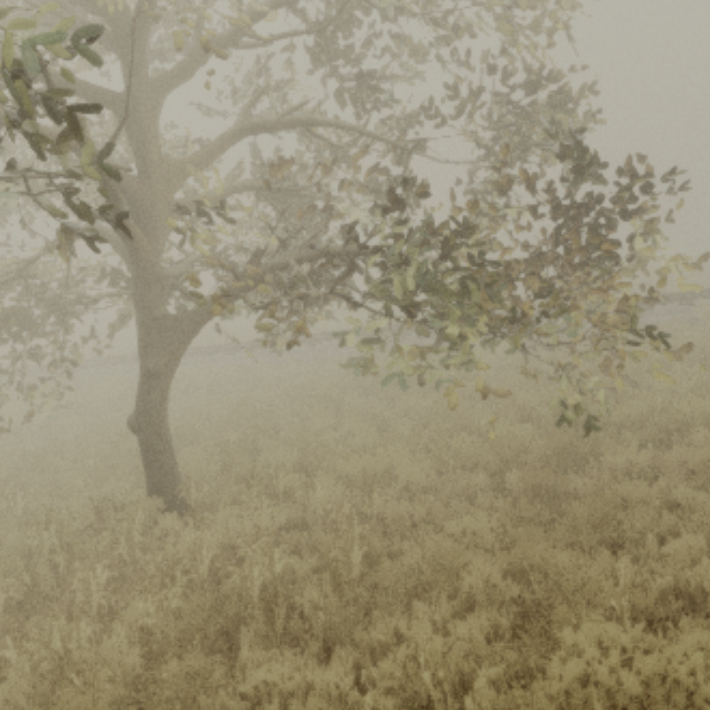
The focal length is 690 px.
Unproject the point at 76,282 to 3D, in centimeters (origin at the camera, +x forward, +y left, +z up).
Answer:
(1251, 507, 136)

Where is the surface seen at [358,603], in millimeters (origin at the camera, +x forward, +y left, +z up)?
(6632, -30, -2264)

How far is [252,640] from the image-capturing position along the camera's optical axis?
6129mm

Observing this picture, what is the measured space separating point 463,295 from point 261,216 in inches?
94.3

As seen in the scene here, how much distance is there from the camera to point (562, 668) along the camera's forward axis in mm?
4670

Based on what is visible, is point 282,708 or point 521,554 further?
point 521,554

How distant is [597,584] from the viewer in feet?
18.5

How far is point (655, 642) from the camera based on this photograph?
5264 mm

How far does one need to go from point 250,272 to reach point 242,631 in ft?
10.8

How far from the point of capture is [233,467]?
1063cm

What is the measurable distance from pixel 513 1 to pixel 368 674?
730 centimetres

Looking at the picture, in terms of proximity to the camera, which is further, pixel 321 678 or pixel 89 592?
pixel 89 592

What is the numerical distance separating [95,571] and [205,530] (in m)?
1.11

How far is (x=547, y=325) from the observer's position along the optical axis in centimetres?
773

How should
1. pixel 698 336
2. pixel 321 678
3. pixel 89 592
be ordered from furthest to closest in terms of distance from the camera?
1. pixel 698 336
2. pixel 89 592
3. pixel 321 678

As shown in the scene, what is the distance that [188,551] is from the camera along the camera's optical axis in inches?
278

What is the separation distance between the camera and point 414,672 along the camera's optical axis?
529 centimetres

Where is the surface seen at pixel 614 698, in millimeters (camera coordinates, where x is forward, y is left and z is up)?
(5033, -1808, -2362)

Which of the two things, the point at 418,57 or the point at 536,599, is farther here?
the point at 418,57

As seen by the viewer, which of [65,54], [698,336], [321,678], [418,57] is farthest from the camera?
[698,336]

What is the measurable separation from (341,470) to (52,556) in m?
3.62

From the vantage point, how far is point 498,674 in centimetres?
520

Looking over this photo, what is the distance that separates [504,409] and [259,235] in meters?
6.20
